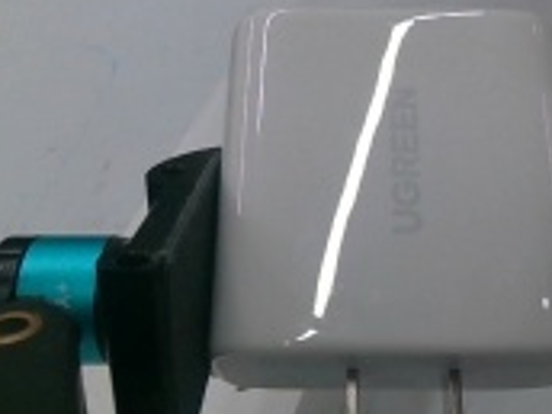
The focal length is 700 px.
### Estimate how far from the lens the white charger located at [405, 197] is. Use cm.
8.9 cm

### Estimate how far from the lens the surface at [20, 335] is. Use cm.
6.9 cm

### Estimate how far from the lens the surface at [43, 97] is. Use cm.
38.1 cm

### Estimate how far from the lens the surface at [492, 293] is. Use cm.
8.3 cm

